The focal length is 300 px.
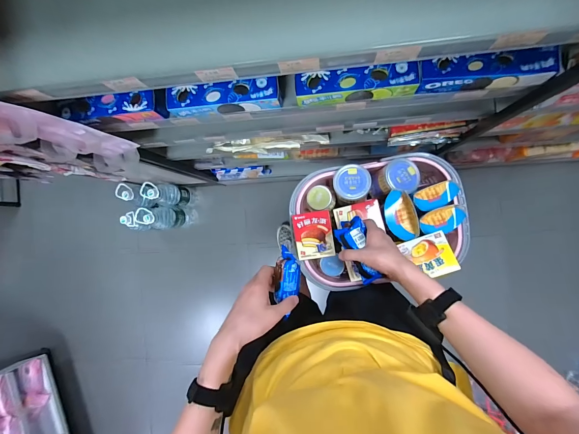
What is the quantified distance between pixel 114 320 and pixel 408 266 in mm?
1676

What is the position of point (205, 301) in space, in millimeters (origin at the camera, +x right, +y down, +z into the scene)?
(-487, 487, 1707)

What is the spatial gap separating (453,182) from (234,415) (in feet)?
2.17

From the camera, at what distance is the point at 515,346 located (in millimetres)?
381

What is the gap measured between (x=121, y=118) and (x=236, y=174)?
0.75 metres

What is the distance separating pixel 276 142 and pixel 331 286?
0.43 m

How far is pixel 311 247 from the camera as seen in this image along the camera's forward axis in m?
0.69

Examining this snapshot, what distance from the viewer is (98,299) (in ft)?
5.40

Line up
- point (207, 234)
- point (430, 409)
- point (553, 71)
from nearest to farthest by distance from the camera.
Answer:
point (430, 409), point (553, 71), point (207, 234)

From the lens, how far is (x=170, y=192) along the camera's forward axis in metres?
1.37

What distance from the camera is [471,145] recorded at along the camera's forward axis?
3.528ft

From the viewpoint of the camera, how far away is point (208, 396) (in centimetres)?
40.5

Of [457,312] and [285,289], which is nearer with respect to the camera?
[457,312]

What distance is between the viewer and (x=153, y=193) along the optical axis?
49.10 inches

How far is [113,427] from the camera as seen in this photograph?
158.1 centimetres

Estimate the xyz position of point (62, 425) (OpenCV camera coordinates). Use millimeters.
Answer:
(-1101, 1012, 1435)

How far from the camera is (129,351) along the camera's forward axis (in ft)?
5.26

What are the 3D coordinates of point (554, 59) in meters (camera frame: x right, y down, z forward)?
(0.422, -0.251, 0.470)

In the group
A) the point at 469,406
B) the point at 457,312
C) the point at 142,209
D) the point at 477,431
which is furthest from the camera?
the point at 142,209

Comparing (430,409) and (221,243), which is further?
(221,243)

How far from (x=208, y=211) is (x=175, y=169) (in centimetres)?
41.5

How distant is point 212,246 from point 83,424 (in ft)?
3.82

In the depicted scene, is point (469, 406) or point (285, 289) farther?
point (285, 289)
